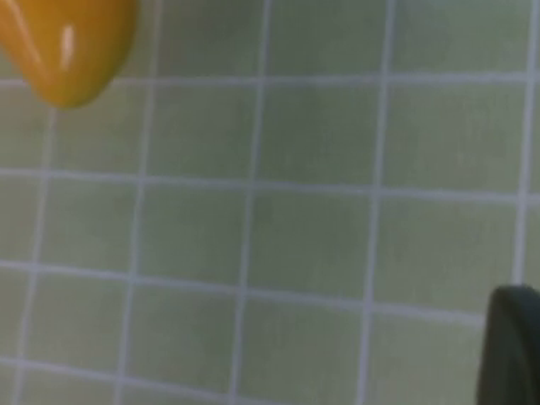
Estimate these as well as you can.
viewer distance to the spot at pixel (x=364, y=337): 312 millimetres
camera depth of the spot at pixel (x=464, y=0): 310 millimetres
viewer distance to the spot at pixel (x=471, y=24): 308 millimetres
depth reading for the spot at pixel (x=418, y=339): 305 millimetres
